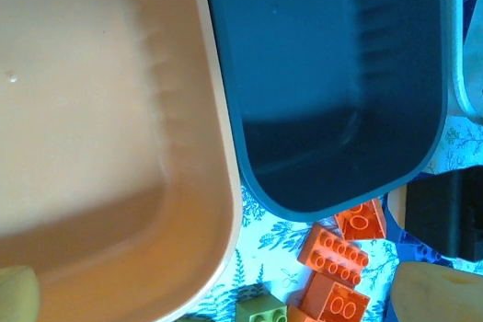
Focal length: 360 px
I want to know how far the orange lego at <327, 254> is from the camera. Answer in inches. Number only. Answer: 11.0
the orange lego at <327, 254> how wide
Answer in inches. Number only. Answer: 1.1
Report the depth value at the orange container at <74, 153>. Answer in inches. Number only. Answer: 7.6
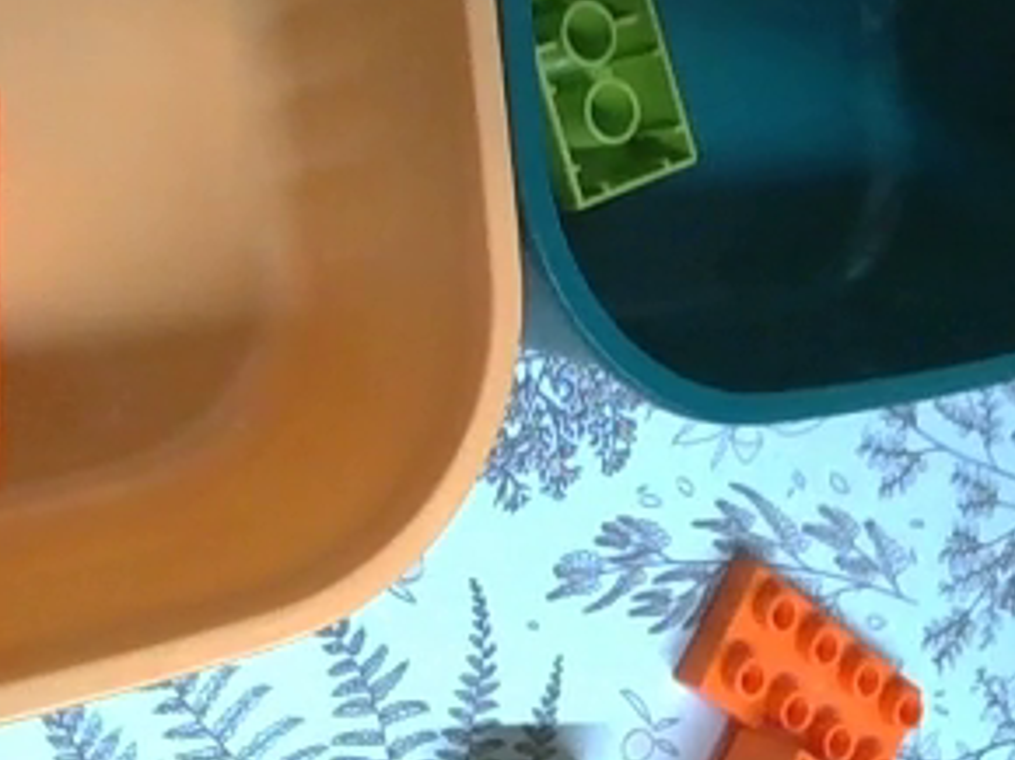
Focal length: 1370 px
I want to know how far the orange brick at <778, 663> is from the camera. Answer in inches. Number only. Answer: 12.2
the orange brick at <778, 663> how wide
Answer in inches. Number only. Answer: 1.1
